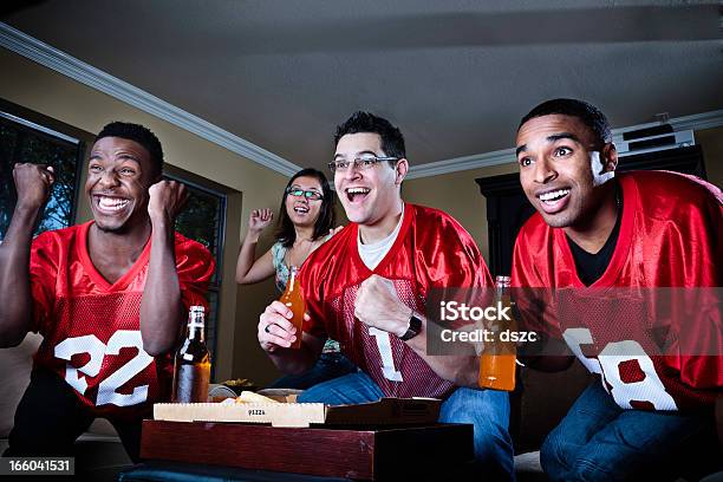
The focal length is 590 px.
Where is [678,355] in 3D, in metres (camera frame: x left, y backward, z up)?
(-0.65, -1.22, -0.23)

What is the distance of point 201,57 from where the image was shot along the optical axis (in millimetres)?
2617

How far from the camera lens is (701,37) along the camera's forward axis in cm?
243

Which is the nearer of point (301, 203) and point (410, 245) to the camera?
point (410, 245)

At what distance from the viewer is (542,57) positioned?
261cm

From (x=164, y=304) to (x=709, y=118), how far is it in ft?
9.27

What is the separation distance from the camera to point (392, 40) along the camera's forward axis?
8.20 ft

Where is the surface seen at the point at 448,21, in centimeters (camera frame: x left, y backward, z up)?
(-34, -235, 87)

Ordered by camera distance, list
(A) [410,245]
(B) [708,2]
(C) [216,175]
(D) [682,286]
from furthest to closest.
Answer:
(C) [216,175] > (B) [708,2] > (A) [410,245] > (D) [682,286]

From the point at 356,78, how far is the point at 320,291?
143 cm

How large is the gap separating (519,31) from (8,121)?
2.07 metres

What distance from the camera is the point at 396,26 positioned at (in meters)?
2.39

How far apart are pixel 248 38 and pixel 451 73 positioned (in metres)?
0.93

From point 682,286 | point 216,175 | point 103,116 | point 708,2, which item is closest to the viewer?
point 682,286

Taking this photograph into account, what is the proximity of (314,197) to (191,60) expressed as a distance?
816 mm

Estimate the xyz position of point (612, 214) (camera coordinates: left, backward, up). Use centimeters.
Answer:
(-59, -139, 6)

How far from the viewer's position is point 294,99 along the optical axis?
2.95m

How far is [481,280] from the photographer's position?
61.6 inches

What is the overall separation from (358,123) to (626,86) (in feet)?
5.75

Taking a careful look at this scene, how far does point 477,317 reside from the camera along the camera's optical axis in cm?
151

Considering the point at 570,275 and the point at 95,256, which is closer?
the point at 570,275

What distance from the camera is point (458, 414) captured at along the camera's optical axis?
135 cm

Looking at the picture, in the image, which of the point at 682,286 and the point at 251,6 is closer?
the point at 682,286
